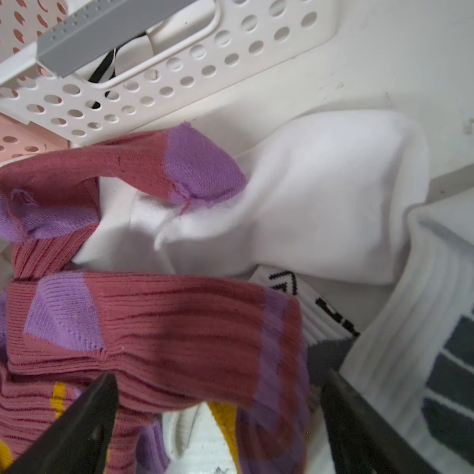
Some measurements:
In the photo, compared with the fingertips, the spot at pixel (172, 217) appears higher.
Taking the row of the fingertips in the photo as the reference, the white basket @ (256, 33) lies above it.
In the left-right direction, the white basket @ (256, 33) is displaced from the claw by 19 mm right.
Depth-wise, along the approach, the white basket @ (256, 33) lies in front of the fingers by 108 mm.
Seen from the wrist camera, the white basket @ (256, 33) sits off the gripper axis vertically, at 114 mm up.
